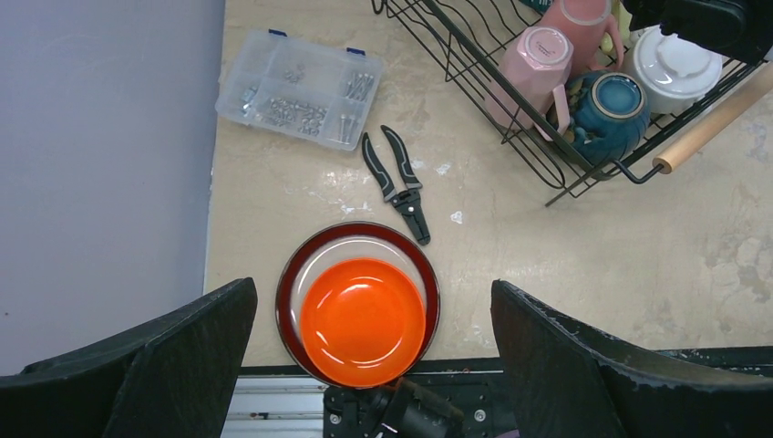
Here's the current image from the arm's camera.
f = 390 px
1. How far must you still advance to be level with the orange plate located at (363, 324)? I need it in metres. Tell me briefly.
0.148 metres.
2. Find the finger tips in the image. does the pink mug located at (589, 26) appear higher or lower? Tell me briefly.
In the image, the pink mug located at (589, 26) appears higher than the finger tips.
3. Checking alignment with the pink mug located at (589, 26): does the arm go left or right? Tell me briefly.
Looks like right.
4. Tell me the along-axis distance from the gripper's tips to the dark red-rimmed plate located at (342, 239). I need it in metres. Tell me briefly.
0.242 metres from the fingertips.
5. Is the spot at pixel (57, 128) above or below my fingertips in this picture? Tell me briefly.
The spot at pixel (57, 128) appears above the fingertips in the picture.
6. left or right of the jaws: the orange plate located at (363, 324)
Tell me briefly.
Left, as far as I can tell.
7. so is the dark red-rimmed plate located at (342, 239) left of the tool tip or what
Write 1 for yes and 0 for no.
1
